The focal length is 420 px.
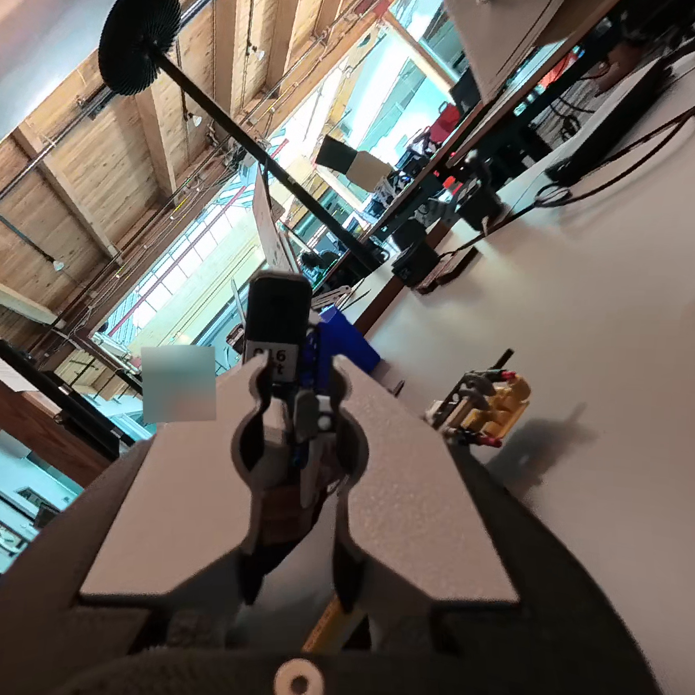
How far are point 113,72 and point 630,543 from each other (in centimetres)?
203.3

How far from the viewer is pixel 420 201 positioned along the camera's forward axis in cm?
276.0

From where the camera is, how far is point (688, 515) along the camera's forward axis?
5.90 inches

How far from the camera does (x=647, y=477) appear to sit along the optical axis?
6.74 inches

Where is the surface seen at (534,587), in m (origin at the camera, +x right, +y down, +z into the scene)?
(0.028, 0.037, 0.065)

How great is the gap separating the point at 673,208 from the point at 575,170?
231mm

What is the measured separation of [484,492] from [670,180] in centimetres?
35.9

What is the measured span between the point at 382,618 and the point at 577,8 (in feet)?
1.257

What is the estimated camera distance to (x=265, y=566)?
0.311 m

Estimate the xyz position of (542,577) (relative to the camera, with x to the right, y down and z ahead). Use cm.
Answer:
(3.0, 3.6, 6.6)

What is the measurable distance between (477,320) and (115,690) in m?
0.426

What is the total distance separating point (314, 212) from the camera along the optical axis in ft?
5.753

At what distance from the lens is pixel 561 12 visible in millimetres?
323

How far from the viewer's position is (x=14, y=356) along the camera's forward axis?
0.694 metres

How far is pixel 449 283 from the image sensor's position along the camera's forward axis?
624 millimetres

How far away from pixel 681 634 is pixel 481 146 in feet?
8.087

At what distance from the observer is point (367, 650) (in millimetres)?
205

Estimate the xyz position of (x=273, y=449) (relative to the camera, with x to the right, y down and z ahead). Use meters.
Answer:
(-0.039, 0.053, 0.210)
